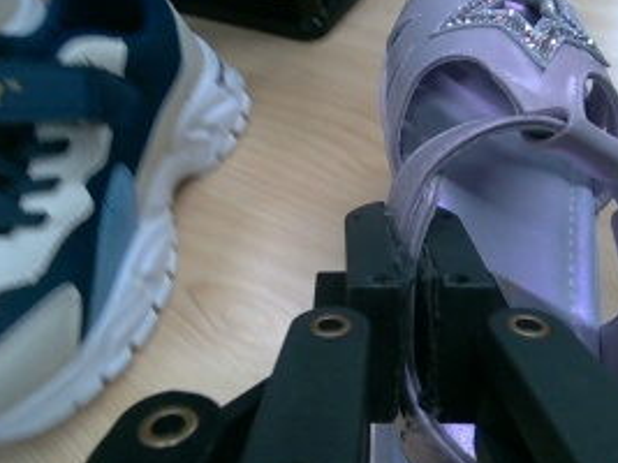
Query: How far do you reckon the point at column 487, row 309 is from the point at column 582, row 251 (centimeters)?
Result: 5.8 cm
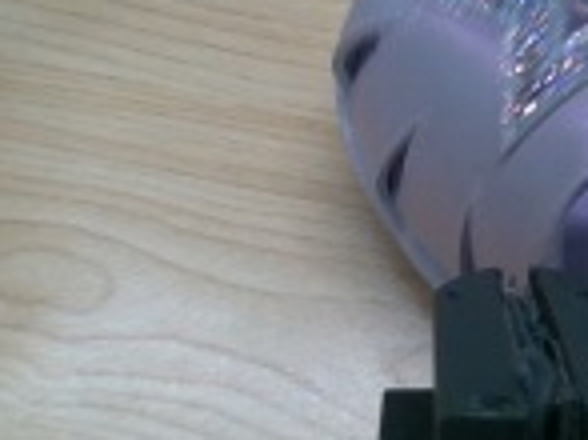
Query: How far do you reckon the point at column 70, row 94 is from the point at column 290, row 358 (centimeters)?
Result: 8.1 cm
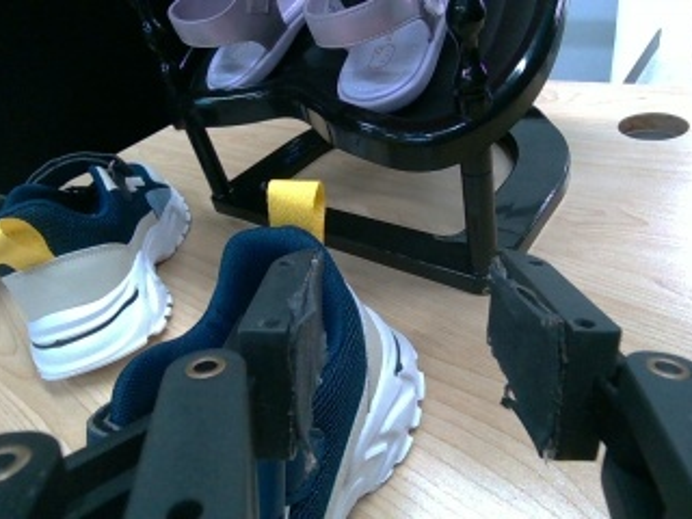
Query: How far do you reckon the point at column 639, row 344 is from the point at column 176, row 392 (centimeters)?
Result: 22.9 cm
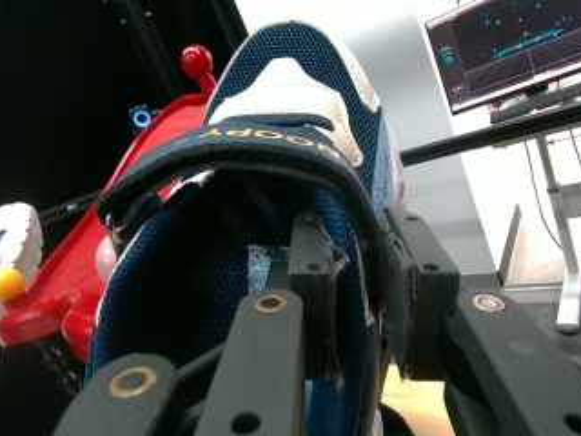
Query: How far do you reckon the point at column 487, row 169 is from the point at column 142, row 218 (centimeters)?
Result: 191.5 cm
